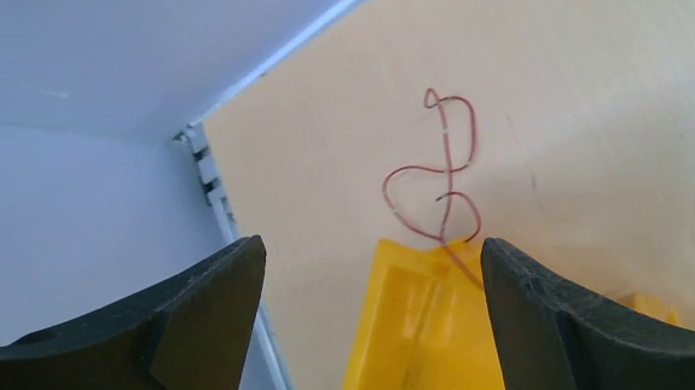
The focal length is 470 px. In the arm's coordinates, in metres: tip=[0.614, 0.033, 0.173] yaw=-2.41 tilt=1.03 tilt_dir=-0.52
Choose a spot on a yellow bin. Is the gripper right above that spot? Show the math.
Yellow bin: at (423, 373)
Going straight down, the gripper lands at: (495, 234)
Error right in the image ≈ -0.046 m
Error up in the image ≈ -0.087 m
Image right, in the arm's axes = (cos(yaw), sin(yaw)) = (cos(-2.41), sin(-2.41)) = (-0.744, -0.668)
Image up, in the arm's axes = (-sin(yaw), cos(yaw)) = (0.668, -0.744)
Move = error right × image right + error up × image up = -0.046 × (-0.744, -0.668) + (-0.087) × (0.668, -0.744) = (-0.024, 0.095) m
Goal = tip + move = (0.614, 0.033) + (-0.024, 0.095) = (0.590, 0.128) m
Length of the move = √((-0.024)² + 0.095²) = 0.098 m
Lined up (within 0.02 m)? 0.098 ≥ 0.02, so no
